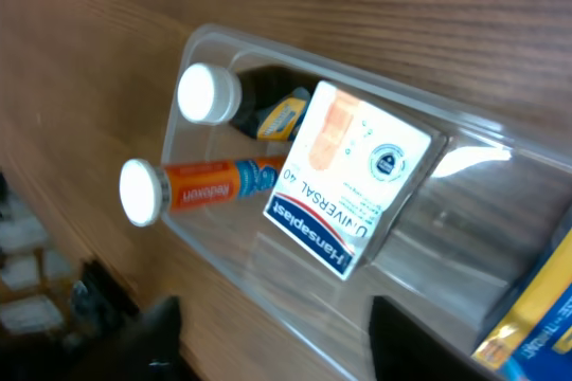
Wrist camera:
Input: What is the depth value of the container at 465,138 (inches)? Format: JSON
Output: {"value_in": 8.2}
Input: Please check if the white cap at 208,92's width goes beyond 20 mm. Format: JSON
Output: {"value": true}
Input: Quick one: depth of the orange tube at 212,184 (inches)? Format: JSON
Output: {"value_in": 8.1}
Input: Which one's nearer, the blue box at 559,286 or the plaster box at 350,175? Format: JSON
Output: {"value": "blue box"}
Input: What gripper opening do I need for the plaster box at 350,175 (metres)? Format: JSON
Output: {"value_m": 0.074}
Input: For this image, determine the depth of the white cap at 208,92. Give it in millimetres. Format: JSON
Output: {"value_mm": 174}
